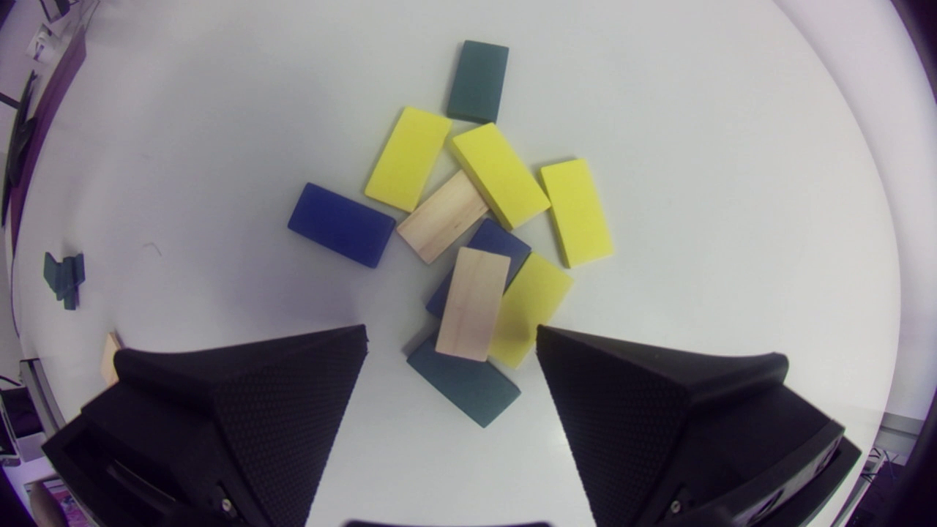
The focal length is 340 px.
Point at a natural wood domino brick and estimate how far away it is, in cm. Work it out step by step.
Location: (470, 315)
Edges: (460, 357), (485, 251)
Size in the image = sqrt((485 - 460)^2 + (357 - 251)^2) = 109 px
Real size: about 3.9 cm
Distance from the camera = focal length * real size / size in the image = 340 * 3.9 / 109 = 12.2 cm
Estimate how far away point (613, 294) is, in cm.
12.8
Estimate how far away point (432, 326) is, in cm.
12.8
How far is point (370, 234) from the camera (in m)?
0.126
